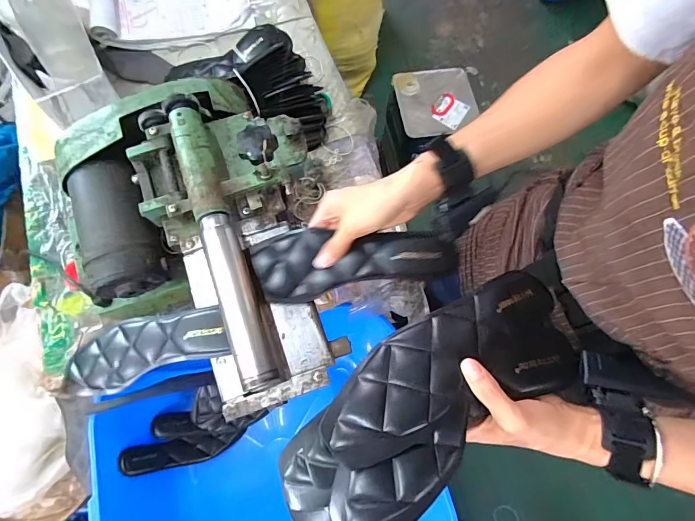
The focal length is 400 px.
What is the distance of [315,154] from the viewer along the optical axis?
742mm

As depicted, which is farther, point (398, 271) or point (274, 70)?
point (274, 70)

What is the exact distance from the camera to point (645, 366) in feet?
1.181

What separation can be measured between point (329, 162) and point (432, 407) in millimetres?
526

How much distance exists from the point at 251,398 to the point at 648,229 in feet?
1.195

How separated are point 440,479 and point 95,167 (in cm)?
51.4

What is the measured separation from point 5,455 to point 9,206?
51.0 cm

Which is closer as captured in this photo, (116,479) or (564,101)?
(564,101)

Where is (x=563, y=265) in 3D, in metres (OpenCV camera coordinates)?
(0.204, 0.005, 0.382)

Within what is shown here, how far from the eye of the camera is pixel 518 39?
1694 mm

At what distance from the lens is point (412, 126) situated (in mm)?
1191

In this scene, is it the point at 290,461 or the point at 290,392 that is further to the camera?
the point at 290,392

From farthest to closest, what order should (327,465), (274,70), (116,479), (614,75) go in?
1. (116,479)
2. (274,70)
3. (614,75)
4. (327,465)

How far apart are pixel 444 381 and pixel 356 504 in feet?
0.356

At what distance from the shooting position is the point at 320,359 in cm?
42.2

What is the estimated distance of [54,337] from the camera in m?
0.634

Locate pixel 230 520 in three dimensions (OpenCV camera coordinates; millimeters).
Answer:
(-241, 536, 831)

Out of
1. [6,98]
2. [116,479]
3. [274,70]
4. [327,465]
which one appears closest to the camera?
[327,465]

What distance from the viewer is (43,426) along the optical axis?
0.783 meters

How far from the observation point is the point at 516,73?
5.437 ft

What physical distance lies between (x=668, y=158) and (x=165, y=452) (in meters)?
0.894

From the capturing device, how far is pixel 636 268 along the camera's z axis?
29.5 cm

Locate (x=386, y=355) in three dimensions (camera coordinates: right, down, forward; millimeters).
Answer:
(32, 78, 331)
